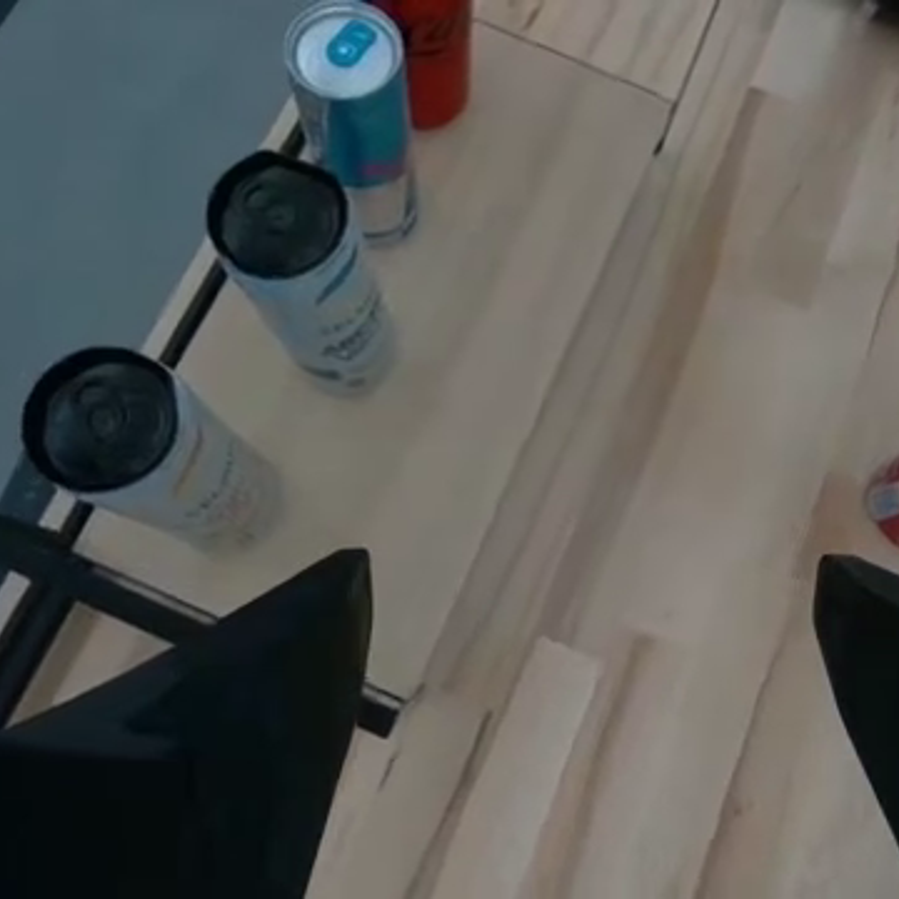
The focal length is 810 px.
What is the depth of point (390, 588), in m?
0.432
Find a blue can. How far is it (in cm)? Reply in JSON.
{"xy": [345, 41], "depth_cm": 35.8}
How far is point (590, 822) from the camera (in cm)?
45.4
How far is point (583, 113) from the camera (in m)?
0.515
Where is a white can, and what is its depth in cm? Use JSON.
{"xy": [123, 438], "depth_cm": 28.4}
